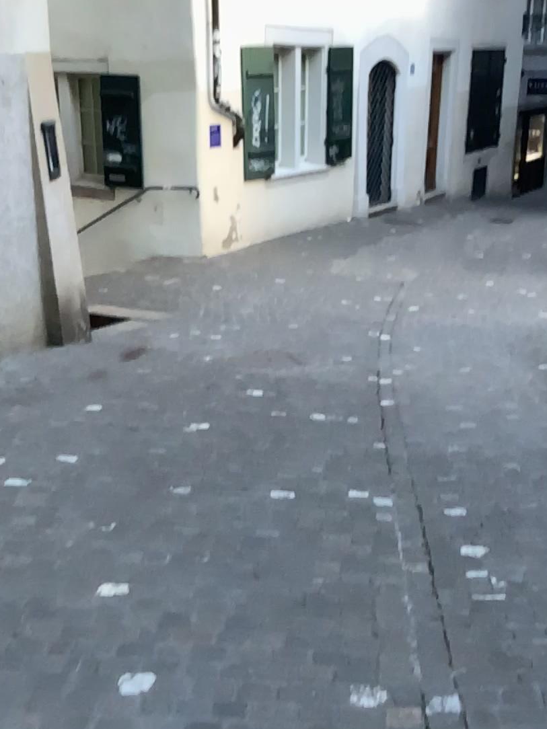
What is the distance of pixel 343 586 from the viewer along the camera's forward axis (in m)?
3.55

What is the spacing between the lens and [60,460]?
4.87 m

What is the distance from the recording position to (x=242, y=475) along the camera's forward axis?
4.78 meters

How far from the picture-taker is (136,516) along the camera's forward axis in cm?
418

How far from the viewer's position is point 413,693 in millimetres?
2799

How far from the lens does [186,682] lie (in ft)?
9.29

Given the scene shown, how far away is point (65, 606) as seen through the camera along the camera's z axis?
3.29 metres
